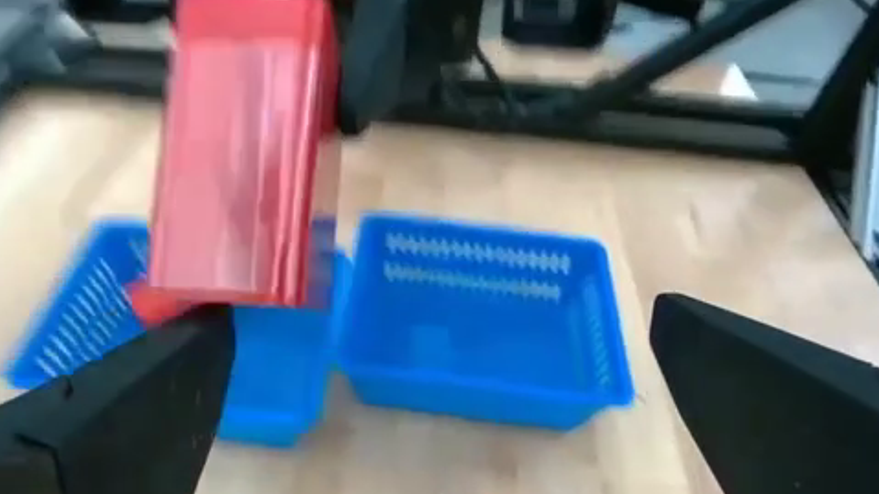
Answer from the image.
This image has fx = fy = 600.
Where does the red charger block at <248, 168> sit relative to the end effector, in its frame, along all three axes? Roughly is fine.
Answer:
Left: 3 cm, up: 3 cm, back: 0 cm
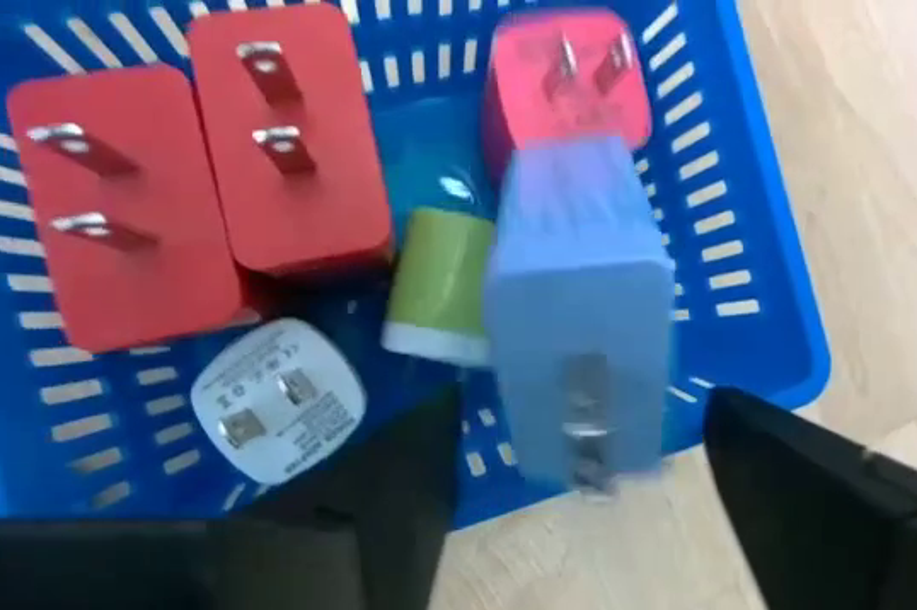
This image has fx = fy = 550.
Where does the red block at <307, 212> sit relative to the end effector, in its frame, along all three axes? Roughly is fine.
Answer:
Left: 5 cm, up: 4 cm, forward: 0 cm
